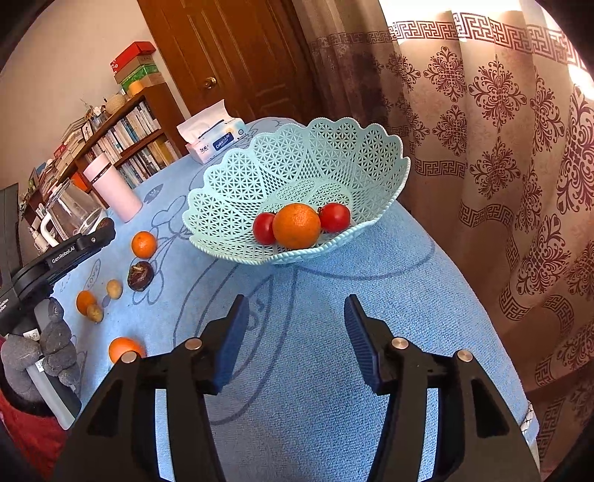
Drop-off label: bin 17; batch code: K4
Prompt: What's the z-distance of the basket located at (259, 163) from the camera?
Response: 27.7 cm

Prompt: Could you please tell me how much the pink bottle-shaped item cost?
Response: The photo can't show its price.

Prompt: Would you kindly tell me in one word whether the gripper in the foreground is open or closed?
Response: Open

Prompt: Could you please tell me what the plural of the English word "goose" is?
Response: The plural of "goose" is "geese".

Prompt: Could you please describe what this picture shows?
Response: A gripper reaches over a table with a blue cloth, where a pale openwork basket holds fruit and other small items lie around it, with a patterned curtain, a wooden door and a bookshelf behind.

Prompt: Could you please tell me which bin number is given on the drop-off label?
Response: The drop-off label gives bin 17.

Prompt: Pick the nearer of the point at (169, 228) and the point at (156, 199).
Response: the point at (169, 228)

